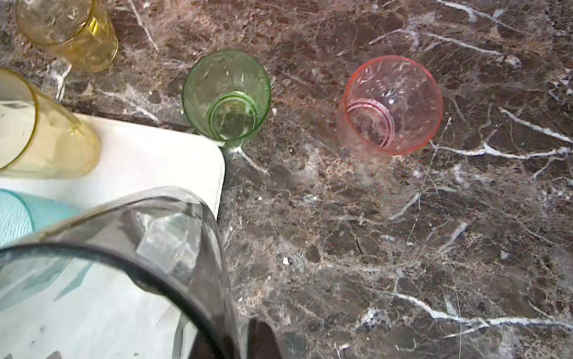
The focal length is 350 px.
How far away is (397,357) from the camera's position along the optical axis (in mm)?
391

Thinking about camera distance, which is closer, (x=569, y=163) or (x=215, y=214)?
(x=215, y=214)

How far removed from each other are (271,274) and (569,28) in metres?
0.429

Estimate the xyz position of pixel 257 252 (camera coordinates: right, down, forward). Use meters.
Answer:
(-0.036, 0.074, 0.388)

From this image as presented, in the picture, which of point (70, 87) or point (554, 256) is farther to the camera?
point (554, 256)

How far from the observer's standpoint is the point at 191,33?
406mm

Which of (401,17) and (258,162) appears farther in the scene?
(401,17)

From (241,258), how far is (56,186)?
22.9 centimetres

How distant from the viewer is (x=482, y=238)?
411 millimetres

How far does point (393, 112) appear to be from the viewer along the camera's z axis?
40.6 centimetres

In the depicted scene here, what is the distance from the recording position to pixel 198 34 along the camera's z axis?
0.407 m

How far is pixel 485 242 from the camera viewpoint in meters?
0.410

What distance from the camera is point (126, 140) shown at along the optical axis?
38.3 centimetres

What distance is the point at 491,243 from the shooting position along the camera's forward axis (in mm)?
411

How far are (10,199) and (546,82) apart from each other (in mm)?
557

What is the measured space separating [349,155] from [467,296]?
0.175 meters

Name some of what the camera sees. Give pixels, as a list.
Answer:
- smoky grey glass (61,333)
- pink glass (392,105)

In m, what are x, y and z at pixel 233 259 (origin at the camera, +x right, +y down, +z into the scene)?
(-0.061, 0.081, 0.385)
